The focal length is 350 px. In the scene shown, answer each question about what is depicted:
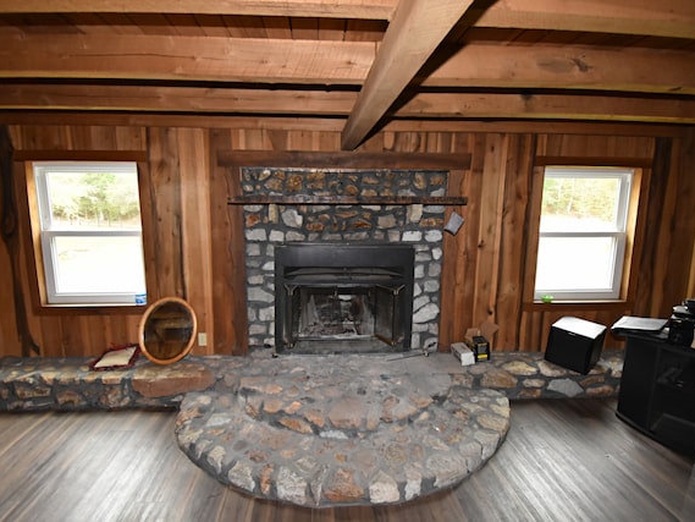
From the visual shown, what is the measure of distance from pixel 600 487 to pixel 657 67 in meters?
2.28

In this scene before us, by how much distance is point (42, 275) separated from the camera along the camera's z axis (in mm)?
2812

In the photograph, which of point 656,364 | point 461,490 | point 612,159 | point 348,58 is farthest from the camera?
point 612,159

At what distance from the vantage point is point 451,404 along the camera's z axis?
264 cm

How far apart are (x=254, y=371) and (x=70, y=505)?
1286 millimetres

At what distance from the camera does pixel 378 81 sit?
4.13 ft

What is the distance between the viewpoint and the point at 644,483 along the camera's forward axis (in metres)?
2.16

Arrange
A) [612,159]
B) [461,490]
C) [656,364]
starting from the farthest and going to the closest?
[612,159] → [656,364] → [461,490]

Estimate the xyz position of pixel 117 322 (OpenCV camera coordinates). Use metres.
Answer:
(-1.95, 0.52, 2.91)

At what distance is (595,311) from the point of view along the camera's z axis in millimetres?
3313

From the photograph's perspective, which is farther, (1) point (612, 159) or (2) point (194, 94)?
(1) point (612, 159)

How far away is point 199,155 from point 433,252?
2083mm

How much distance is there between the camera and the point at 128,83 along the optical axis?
213cm

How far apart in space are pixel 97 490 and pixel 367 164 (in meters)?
2.76

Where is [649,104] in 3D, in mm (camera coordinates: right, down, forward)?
(2011, -1046, 2473)

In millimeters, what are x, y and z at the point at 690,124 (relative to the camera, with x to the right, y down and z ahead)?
(2831, -1133, 3076)

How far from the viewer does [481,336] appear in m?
3.16

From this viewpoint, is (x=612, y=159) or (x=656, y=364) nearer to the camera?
(x=656, y=364)

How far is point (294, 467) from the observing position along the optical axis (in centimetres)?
202

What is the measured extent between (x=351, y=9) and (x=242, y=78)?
741 mm

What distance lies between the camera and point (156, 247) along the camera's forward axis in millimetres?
2855

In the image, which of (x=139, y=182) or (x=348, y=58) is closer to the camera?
(x=348, y=58)

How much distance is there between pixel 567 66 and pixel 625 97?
1.07m
